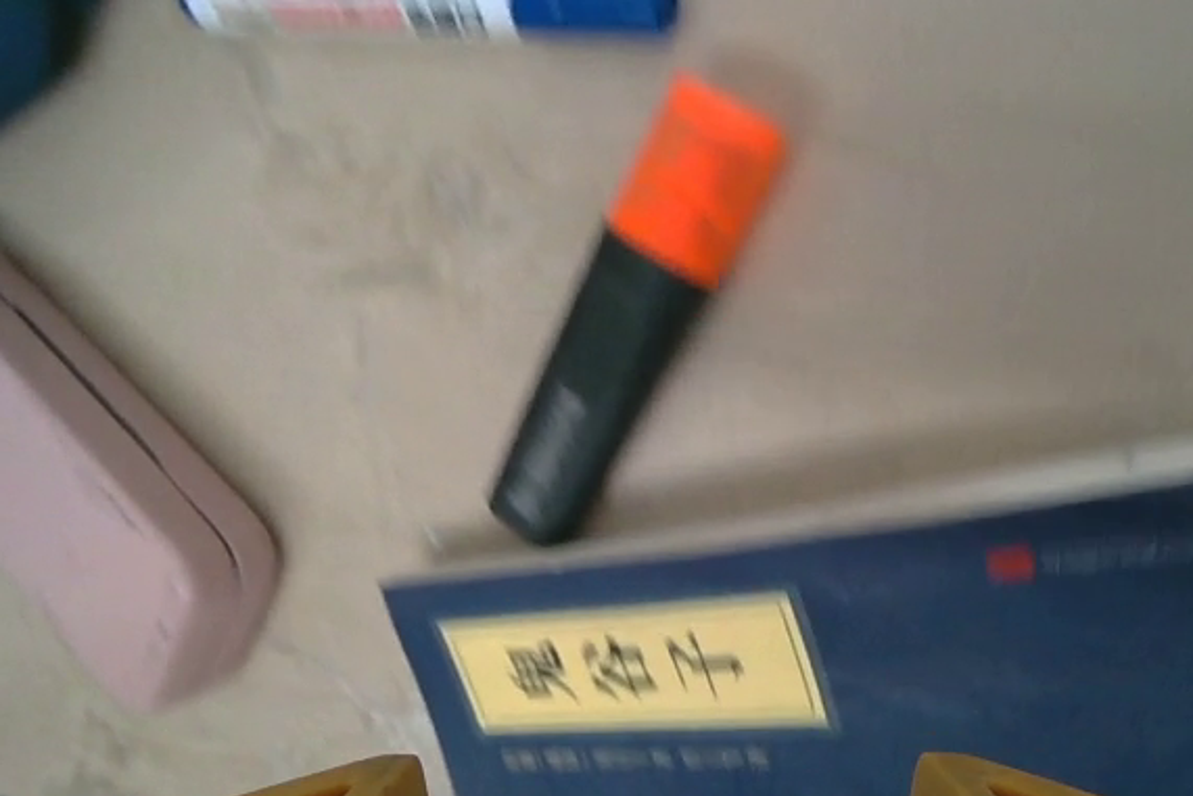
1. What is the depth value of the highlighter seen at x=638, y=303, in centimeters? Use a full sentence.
From the lens, the highlighter seen at x=638, y=303 is about 17.0 centimeters away.
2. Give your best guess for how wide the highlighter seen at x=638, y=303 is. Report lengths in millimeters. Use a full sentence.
The span of the highlighter seen at x=638, y=303 from edge to edge is 25 millimeters.
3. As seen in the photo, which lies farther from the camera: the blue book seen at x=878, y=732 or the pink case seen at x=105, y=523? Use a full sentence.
Of the two, the blue book seen at x=878, y=732 and the pink case seen at x=105, y=523, the farther is the pink case.
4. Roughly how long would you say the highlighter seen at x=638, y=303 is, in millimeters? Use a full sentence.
The estimate for the length of the highlighter seen at x=638, y=303 is 105 millimeters.
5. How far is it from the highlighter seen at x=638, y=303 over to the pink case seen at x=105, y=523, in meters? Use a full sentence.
The Euclidean distance from the highlighter seen at x=638, y=303 to the pink case seen at x=105, y=523 measures 0.171 meters.
